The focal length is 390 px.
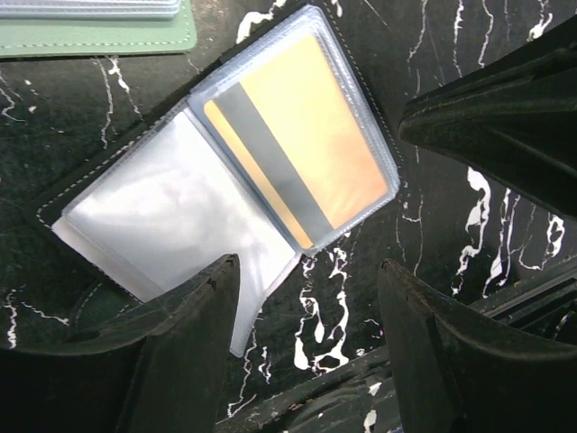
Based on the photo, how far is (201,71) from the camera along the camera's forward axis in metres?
0.17

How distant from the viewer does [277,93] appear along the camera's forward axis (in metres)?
0.16

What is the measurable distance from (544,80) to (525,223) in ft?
0.72

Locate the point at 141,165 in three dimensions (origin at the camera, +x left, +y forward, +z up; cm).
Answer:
(5.4, 14.8, 1.9)

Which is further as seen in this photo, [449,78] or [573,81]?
[449,78]

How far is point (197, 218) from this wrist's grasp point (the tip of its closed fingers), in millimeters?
51

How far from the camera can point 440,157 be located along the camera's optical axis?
0.795ft

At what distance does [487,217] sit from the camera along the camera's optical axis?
281 mm

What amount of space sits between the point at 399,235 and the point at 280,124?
0.12 metres

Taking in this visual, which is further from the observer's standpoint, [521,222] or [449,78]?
[521,222]

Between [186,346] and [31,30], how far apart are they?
12.0 centimetres

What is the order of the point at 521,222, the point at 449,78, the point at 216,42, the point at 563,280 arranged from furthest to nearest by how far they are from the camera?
the point at 563,280 → the point at 521,222 → the point at 449,78 → the point at 216,42

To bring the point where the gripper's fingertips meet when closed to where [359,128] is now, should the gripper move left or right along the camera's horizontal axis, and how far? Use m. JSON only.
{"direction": "right", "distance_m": 0.026}

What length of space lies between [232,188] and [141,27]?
0.07 metres

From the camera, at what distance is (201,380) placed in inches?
3.99

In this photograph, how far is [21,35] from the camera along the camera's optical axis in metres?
0.13

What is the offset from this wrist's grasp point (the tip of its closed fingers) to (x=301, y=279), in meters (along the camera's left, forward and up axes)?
(-0.001, 0.076, -0.017)

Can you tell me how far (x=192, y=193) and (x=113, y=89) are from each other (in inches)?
1.99

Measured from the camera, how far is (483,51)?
23.1 centimetres

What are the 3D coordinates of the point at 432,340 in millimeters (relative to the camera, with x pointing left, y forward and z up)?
(-30, 79, -26)

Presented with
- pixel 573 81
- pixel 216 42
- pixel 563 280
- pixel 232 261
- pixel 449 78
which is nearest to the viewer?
pixel 573 81

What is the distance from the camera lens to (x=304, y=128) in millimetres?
172

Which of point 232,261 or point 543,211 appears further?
point 543,211

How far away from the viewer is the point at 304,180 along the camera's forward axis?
0.596 feet

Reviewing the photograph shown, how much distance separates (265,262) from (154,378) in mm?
119

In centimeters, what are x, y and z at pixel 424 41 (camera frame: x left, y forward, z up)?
(-7.5, 21.1, 9.6)

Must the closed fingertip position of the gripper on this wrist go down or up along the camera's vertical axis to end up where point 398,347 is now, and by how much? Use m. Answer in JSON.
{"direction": "down", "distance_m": 0.019}
